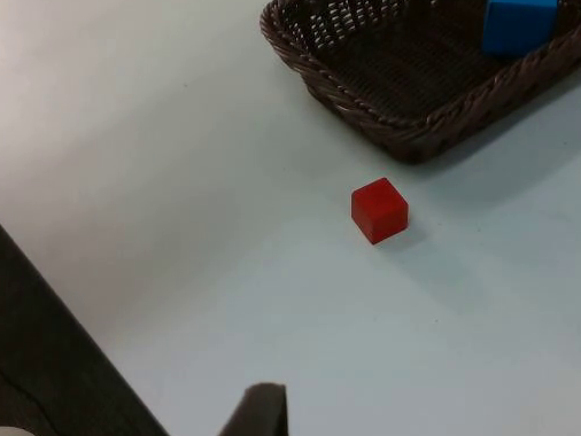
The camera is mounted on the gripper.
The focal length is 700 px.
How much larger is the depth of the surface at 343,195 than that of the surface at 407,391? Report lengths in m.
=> 0.106m
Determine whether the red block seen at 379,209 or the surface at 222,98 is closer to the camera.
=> the red block seen at 379,209
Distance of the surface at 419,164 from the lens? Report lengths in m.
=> 0.528m
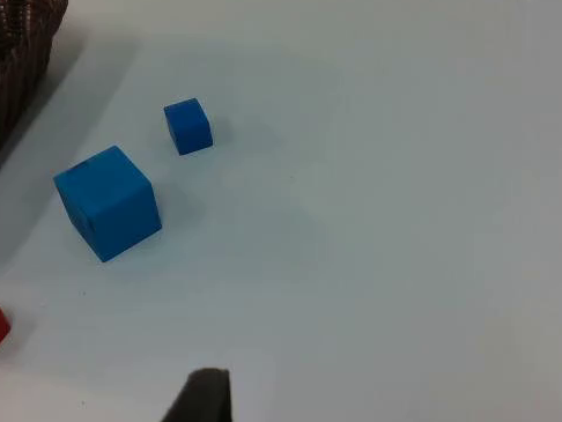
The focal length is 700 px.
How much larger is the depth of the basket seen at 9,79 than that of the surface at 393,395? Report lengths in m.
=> 0.112m
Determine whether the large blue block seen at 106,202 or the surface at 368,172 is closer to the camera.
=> the large blue block seen at 106,202
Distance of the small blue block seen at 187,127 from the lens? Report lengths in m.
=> 0.543m
